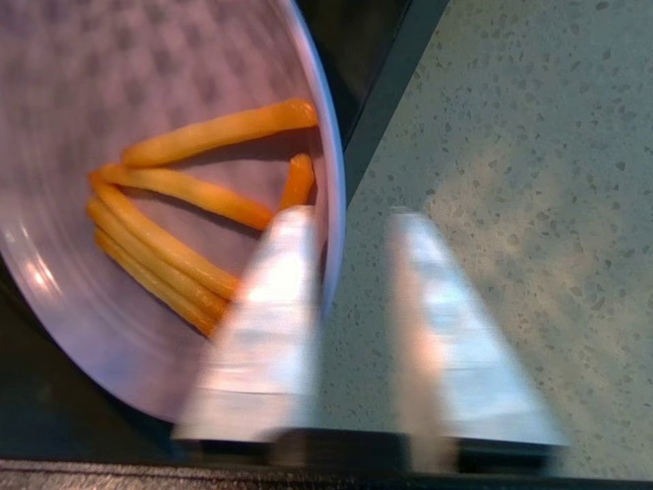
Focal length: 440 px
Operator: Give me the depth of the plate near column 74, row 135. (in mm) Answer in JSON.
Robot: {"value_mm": 188}
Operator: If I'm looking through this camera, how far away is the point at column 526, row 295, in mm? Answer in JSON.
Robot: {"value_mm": 179}
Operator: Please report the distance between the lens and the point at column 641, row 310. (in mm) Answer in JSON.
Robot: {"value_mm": 164}
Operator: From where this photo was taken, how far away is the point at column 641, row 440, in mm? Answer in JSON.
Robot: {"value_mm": 178}
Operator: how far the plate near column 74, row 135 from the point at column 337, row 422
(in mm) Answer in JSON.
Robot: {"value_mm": 199}
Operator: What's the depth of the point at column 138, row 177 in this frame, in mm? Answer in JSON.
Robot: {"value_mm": 171}
